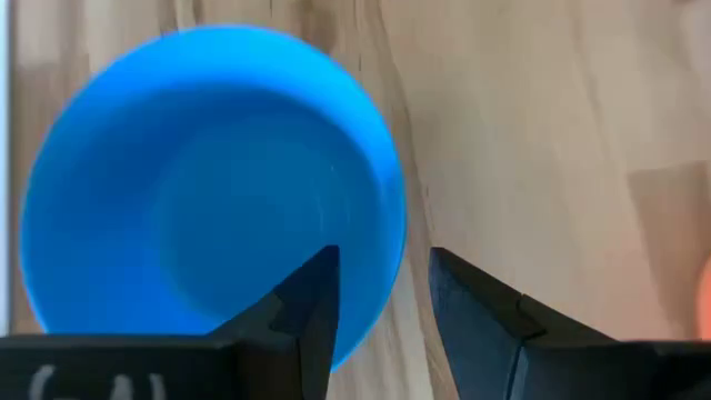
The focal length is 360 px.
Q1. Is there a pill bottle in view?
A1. no

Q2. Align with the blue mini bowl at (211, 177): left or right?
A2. left

